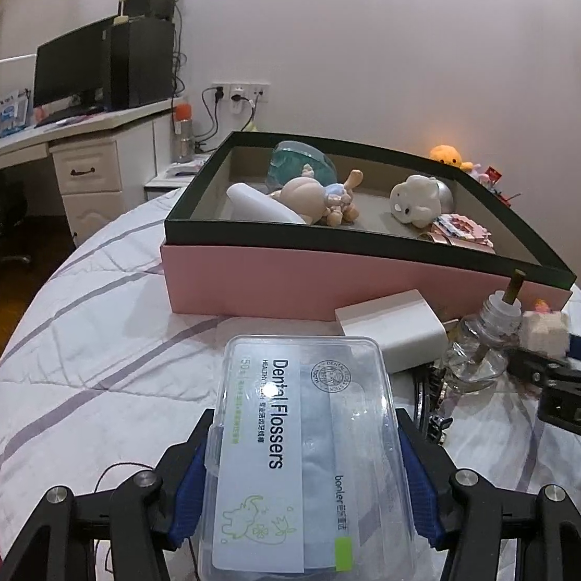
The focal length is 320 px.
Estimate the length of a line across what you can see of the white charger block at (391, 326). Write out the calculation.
True size ~ 4.0 cm
Endpoints: (384, 297), (402, 370)
Apparent size = sqrt((402 - 384)**2 + (370 - 297)**2) = 75 px
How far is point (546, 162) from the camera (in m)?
1.022
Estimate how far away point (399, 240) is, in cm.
15.4
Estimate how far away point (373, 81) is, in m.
0.962
